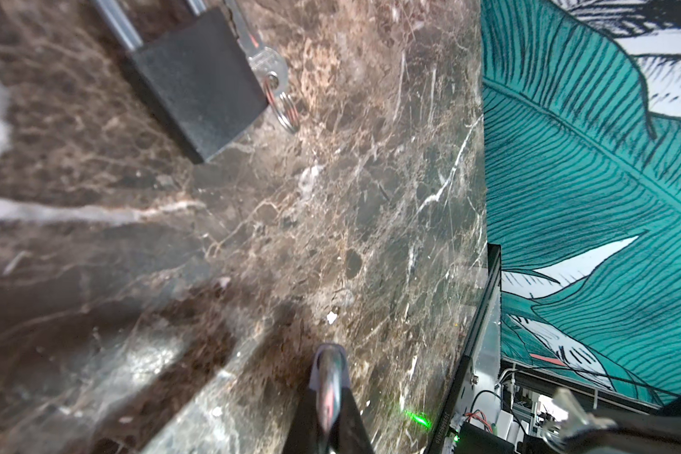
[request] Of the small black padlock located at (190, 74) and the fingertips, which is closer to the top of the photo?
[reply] The small black padlock located at (190, 74) is closer to the top edge than the fingertips.
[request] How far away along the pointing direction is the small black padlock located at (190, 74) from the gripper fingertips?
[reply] About 0.025m, forward only.
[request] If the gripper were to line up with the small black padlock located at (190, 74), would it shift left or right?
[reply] Left, judging by the image.
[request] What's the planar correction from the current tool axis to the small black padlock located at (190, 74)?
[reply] Go 0.034m left and 0.091m up.
